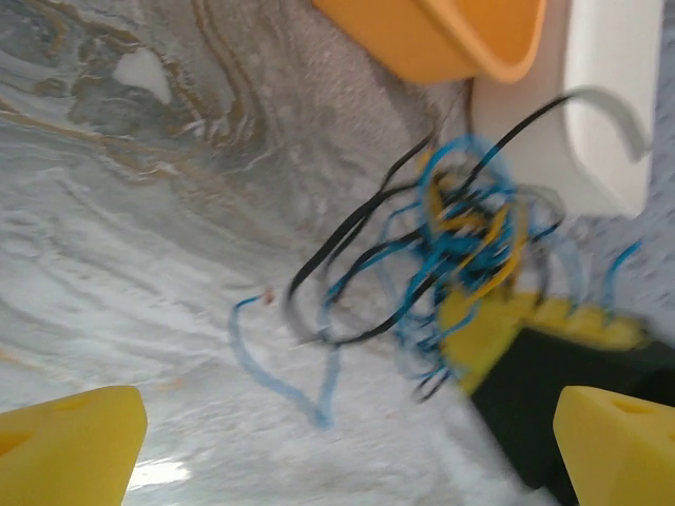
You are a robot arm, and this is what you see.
Depth estimate for the spot at <461, 43>, please. Roughly is fine. -> about 8 in
How distant is the spot at <215, 40> from the spot at <294, 83>? Roughly is fine. -> about 2 in
Give me the range from the camera to the spot at <294, 83>. Roughly is fine. -> about 8 in
Find the distance between the spot at <500, 51> and the camera. Roughly is fine. -> about 10 in
